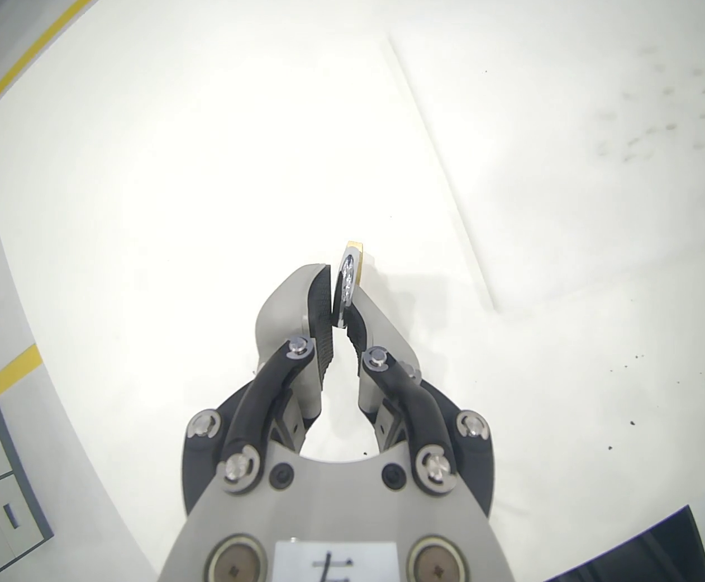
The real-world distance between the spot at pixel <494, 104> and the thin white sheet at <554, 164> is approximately 5.2 cm.
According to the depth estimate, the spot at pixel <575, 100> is 15.7 cm from the camera.
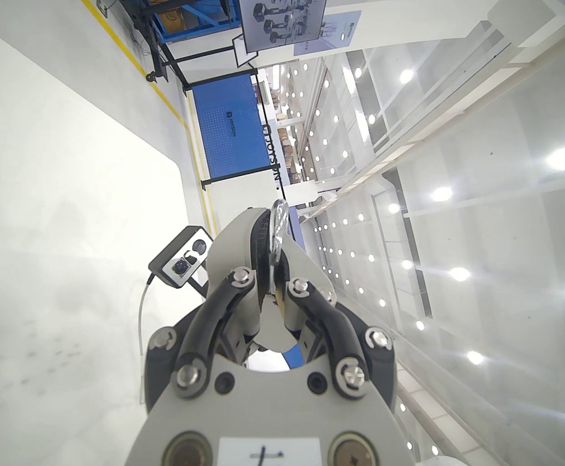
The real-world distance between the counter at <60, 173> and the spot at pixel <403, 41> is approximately 451.9 cm.
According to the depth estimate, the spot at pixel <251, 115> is 307.4 cm from the camera.
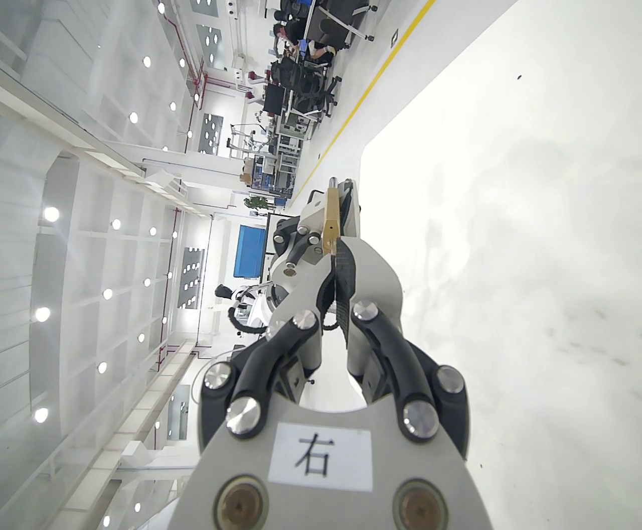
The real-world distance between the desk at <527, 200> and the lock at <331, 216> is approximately 19.7 cm.
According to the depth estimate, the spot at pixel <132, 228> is 439.7 cm from the camera.
